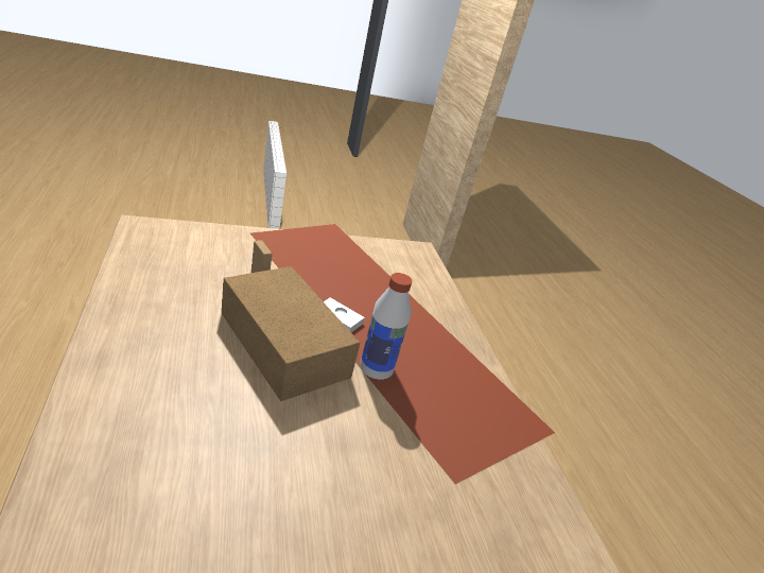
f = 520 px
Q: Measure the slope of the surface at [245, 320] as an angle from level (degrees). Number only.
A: 90
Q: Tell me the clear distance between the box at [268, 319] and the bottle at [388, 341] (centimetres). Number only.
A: 2.3
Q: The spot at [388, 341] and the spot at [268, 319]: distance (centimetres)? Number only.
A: 17.0
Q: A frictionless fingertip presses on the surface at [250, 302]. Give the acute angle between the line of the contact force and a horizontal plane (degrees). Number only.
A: 89
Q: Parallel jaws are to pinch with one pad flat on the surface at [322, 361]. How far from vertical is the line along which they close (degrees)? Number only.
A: 90
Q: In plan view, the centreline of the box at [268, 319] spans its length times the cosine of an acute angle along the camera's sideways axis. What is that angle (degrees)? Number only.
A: 54
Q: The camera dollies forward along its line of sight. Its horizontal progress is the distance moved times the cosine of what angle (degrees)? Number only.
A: 32
